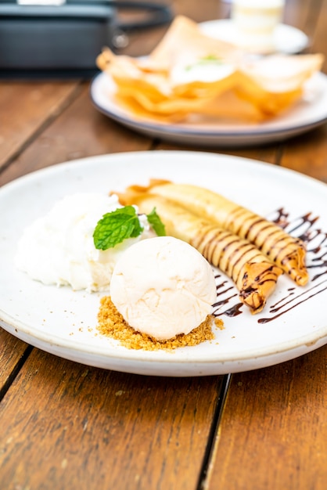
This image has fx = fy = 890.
What's the real length of the white ceramic plate seen at (x=281, y=36), longest dimension in millimetres? Answer: approximately 123 mm
What width must the gripper clear to close on the green mint leaf seen at (x=116, y=228) in millimetres? Answer: approximately 19 mm
So which is further, the golden fried pastry seen at (x=236, y=224) or the white ceramic plate seen at (x=281, y=36)? Answer: the white ceramic plate
